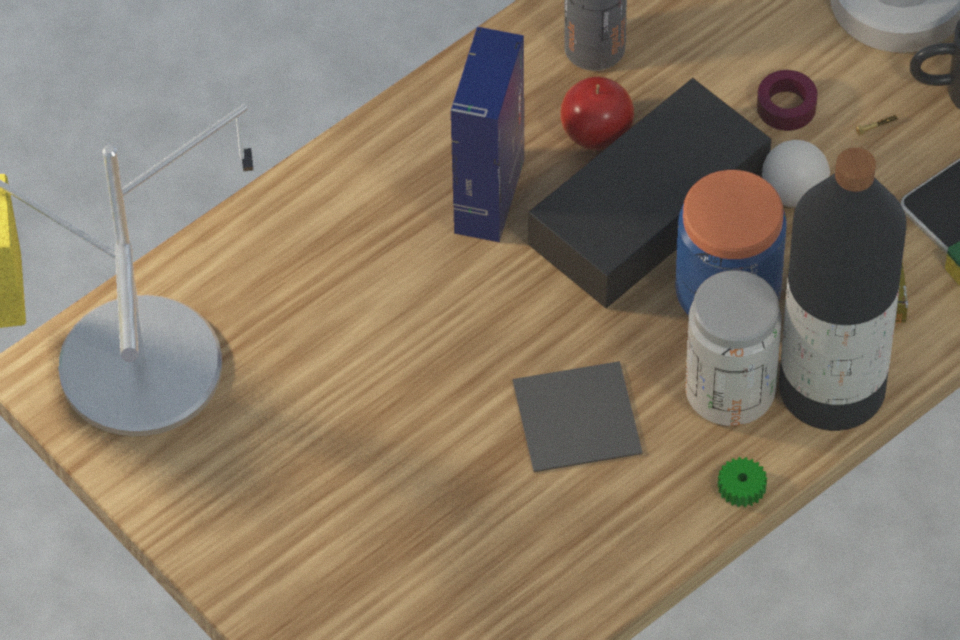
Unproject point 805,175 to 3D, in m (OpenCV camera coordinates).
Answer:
(0.271, -0.121, 3.514)

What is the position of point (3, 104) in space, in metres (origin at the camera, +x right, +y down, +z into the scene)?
(-0.516, -0.233, 4.558)

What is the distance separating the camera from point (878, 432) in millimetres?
3432

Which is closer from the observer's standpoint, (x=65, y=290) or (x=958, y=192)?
(x=958, y=192)

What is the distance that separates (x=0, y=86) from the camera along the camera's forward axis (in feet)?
15.000

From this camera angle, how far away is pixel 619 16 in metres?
3.585

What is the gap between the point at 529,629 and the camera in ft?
10.934

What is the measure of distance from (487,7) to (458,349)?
1201mm

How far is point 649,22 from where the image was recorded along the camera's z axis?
3.668 metres

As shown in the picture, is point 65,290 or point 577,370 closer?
point 577,370

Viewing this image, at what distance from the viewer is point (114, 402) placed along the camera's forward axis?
3.439 meters

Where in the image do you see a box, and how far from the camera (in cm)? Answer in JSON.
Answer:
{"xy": [488, 133], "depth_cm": 341.4}

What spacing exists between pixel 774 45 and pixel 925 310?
30.0 cm

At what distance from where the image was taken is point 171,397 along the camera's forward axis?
3441mm

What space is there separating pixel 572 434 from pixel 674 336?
0.425 ft

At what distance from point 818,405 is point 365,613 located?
404 mm

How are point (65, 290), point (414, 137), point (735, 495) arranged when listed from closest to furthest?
1. point (735, 495)
2. point (414, 137)
3. point (65, 290)

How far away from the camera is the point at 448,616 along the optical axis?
334.0cm

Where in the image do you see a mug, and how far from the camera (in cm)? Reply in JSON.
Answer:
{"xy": [941, 78], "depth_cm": 360.2}
